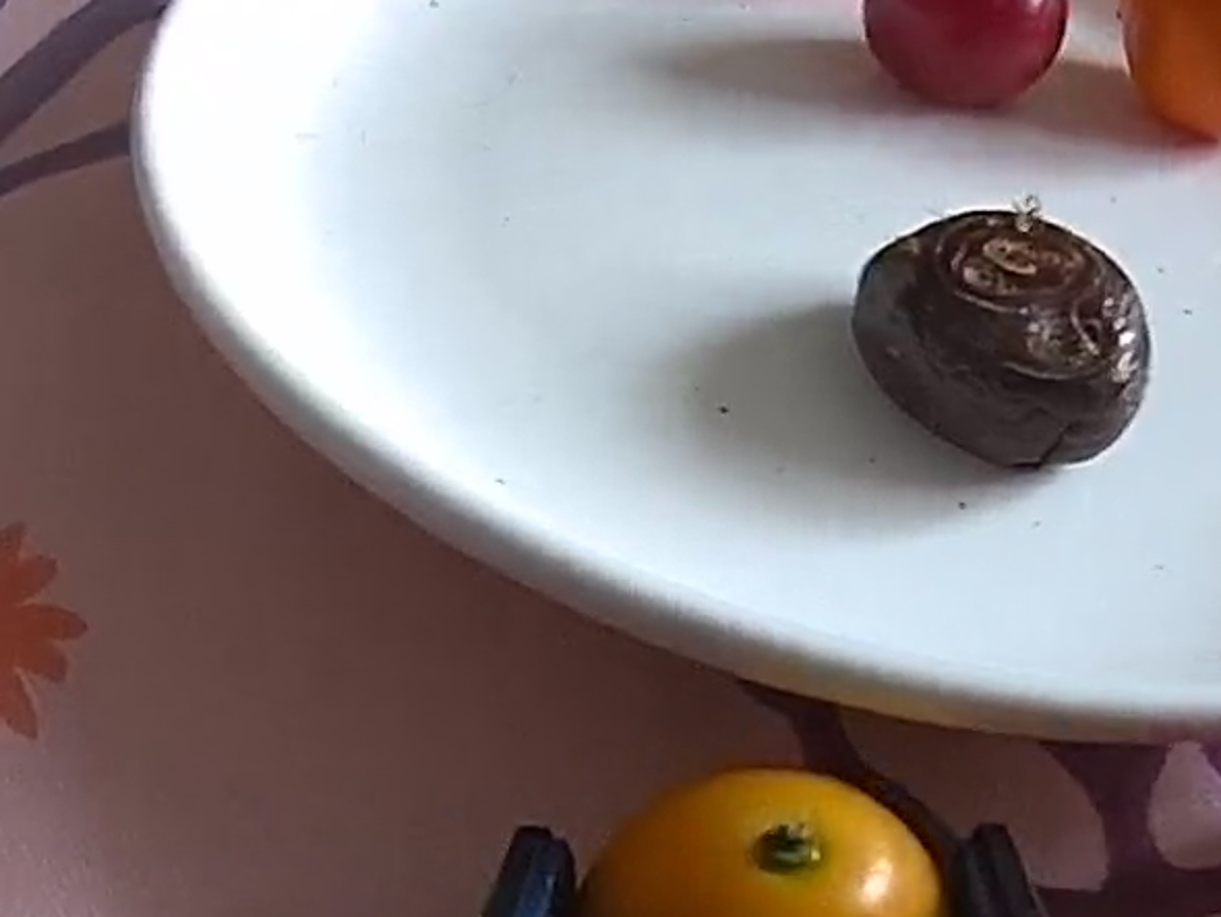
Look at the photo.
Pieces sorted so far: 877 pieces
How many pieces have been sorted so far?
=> 877 pieces
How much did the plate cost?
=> The photo can't show what the plate cost, so I can't tell.
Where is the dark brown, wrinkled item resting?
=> It is resting on the white plate.
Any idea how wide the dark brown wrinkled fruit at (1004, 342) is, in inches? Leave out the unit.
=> 1.6
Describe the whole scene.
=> A white plate sits on a pinkish-brown surface with a floral pattern, holding a dark brown wrinkled item, with a round red item and an orange one partly in view at the top. At the bottom edge, a yellow-orange fruit with a green stem spot sits between two dark gripper fingers.
